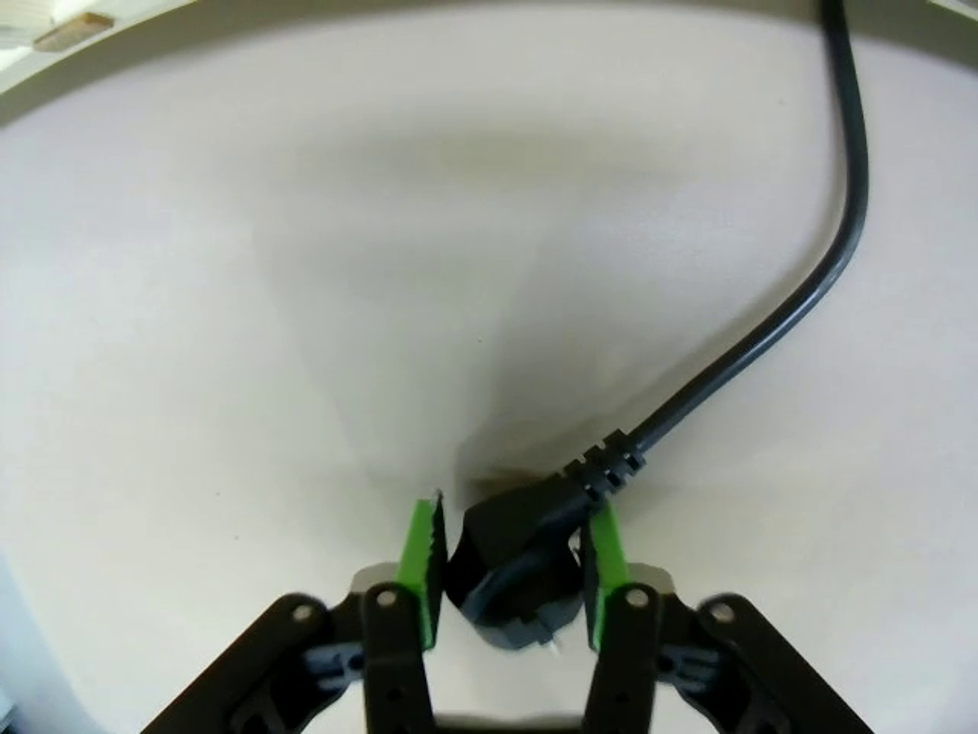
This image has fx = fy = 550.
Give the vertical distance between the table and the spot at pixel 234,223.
0.0cm
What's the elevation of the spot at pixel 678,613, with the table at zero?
6.3cm
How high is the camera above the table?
14.6cm
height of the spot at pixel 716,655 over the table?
7.5cm
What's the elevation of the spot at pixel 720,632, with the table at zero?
7.3cm
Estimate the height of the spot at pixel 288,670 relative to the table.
8.7cm
